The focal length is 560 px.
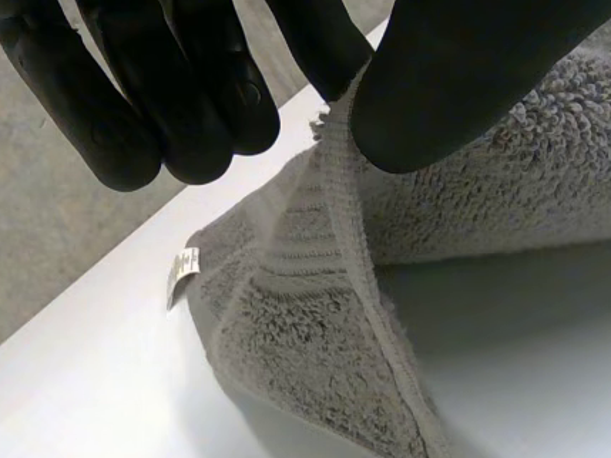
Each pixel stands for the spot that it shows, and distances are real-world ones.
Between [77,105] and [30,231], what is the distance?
516mm

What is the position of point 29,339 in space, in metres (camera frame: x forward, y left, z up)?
(0.540, 0.274, -0.110)

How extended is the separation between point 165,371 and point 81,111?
0.267 meters

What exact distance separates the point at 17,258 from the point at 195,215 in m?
0.205

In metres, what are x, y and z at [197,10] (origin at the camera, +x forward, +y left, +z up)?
(0.132, 0.027, 0.054)

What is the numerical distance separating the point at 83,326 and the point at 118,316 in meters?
0.053

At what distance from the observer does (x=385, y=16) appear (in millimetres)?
708

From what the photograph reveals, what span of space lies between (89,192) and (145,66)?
50.6cm

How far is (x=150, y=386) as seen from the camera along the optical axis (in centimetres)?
34.9

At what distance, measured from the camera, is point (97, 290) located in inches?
20.87

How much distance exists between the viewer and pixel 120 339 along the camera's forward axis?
1.385 feet

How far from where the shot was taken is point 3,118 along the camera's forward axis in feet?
1.730

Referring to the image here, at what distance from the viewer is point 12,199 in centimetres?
55.2

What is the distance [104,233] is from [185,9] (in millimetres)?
514

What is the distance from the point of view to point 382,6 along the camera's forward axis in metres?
0.703

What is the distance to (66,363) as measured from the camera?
0.445 metres

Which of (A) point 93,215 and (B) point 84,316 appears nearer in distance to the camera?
(B) point 84,316

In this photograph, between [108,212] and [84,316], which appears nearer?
[84,316]

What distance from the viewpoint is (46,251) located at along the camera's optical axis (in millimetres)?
581

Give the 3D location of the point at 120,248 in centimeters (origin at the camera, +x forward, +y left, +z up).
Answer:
(59.1, 20.0, -2.1)
